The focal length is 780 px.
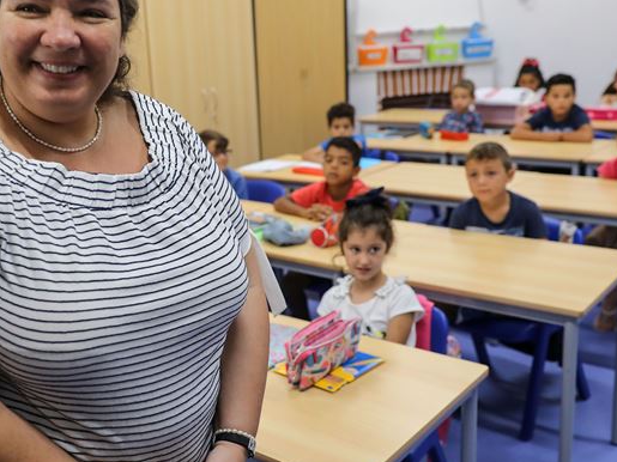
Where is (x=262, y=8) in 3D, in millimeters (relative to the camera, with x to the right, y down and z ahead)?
(-346, -1685, 5856)

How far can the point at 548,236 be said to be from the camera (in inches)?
126

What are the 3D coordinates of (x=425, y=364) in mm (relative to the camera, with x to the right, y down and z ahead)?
(297, 339, 1989)

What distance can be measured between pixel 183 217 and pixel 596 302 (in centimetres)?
168

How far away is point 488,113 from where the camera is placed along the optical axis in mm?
6070

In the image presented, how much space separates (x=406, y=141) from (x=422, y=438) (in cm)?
373

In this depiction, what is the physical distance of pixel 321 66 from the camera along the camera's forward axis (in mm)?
6460

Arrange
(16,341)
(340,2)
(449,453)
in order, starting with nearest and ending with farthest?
(16,341) → (449,453) → (340,2)

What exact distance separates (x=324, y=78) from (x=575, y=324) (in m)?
4.47

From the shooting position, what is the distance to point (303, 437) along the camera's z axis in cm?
167

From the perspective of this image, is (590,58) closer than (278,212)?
No

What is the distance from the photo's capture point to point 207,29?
17.6ft

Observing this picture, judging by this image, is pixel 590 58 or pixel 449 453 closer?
pixel 449 453

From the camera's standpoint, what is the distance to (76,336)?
3.09 ft

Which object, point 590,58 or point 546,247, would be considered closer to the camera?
point 546,247

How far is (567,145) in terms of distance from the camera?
15.7 feet

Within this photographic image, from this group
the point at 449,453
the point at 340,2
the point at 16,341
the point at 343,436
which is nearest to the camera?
the point at 16,341

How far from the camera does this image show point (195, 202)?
117 centimetres

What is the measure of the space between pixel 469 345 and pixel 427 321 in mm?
1395

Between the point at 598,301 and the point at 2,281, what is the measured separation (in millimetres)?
1970

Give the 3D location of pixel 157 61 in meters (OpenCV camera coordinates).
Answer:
(-1.00, -1.12, 5.08)

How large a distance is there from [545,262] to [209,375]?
1.84m

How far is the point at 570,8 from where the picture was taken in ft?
23.4
